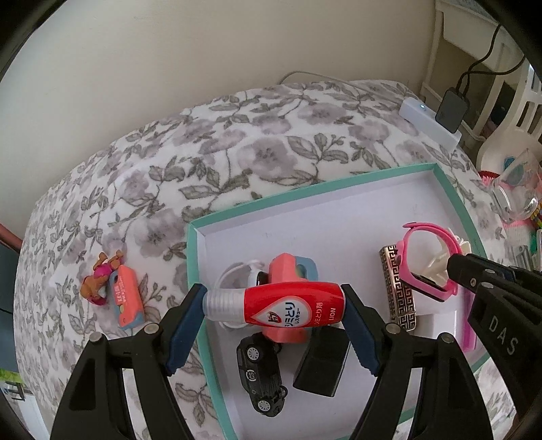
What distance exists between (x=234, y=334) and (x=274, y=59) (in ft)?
1.539

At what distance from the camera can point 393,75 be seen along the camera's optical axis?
1.082 feet

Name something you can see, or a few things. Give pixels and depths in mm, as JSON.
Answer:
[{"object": "black toy car", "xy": [261, 372], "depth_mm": 130}, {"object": "pink wristband", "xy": [423, 257], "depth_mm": 173}, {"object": "coral pack", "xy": [127, 296], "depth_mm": 182}, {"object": "coral case", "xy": [288, 267], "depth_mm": 162}, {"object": "black block", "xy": [322, 366], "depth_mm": 117}, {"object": "patterned metal bar", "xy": [398, 288], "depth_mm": 153}]

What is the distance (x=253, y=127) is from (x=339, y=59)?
0.904 feet

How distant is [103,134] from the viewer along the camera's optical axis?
36.6 centimetres

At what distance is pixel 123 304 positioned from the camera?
17.9 centimetres

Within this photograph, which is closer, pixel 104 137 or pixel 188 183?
pixel 188 183

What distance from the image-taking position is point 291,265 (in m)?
0.164

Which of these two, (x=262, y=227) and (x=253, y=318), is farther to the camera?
(x=262, y=227)

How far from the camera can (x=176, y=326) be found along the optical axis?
0.072 metres

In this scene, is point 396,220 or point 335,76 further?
point 335,76

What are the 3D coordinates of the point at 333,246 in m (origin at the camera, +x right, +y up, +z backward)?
(0.061, -0.013, -0.194)

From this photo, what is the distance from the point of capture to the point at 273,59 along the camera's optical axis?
1.029 ft

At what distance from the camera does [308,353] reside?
12.5cm

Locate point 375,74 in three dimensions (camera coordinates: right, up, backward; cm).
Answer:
(24.8, 37.1, -33.5)

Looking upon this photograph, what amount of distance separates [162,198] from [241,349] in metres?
0.218

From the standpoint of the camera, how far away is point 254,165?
25.2 centimetres

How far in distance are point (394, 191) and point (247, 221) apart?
171 millimetres
